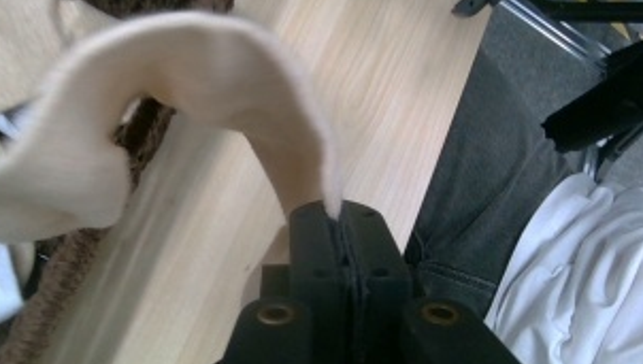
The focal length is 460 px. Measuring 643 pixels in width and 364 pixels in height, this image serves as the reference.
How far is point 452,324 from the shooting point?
0.226 feet

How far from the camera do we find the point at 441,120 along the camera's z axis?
342 millimetres

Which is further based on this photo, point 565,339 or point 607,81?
point 607,81

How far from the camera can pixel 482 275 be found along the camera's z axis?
0.41 metres

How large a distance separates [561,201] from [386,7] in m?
0.24

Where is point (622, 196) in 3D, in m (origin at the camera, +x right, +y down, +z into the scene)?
(0.272, 0.014, 0.437)

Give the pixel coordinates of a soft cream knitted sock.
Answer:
[188,73]

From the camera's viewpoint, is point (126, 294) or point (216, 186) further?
point (216, 186)

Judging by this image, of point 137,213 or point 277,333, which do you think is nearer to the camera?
point 277,333

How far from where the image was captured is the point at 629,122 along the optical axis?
1.610 ft

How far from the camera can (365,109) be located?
319 millimetres

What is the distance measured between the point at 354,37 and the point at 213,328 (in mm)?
212

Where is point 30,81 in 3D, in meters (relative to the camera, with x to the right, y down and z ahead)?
(-0.139, -0.048, 0.214)

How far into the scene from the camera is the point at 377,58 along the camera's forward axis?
33.0cm

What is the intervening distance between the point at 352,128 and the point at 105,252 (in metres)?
0.17

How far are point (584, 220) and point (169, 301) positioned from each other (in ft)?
1.16

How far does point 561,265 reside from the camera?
0.39 m

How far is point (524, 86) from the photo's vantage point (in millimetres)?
1237
